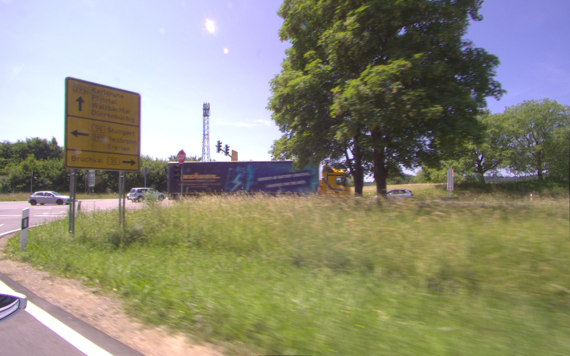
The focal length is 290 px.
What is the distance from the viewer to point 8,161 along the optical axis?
59354mm

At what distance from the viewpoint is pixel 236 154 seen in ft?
131

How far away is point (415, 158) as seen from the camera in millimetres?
14077

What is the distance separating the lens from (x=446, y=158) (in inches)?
522

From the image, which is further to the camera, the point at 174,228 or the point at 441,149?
the point at 441,149

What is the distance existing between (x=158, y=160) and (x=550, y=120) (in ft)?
269

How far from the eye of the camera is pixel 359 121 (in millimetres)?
9848

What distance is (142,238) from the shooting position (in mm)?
7694

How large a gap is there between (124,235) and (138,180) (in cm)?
6712

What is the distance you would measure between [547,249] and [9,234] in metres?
14.1

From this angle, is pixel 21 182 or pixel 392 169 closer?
pixel 392 169

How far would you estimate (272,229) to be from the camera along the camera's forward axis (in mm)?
6877

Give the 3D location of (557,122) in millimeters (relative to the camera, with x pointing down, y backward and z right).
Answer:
(-9681, -48104, 44902)

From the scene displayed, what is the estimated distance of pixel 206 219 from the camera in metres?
8.14

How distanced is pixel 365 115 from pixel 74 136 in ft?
28.9

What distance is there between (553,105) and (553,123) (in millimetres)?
2851

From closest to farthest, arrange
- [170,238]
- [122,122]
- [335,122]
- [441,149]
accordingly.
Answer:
[170,238], [122,122], [441,149], [335,122]

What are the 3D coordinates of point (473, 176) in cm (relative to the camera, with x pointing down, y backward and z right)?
(-100, -4346, 2797)

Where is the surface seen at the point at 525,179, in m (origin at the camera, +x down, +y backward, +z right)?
(-0.57, -44.42, 36.55)

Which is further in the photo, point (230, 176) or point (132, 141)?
point (230, 176)

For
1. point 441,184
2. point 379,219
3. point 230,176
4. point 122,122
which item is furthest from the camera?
point 441,184

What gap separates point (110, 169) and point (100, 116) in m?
1.57

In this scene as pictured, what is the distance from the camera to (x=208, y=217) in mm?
7725
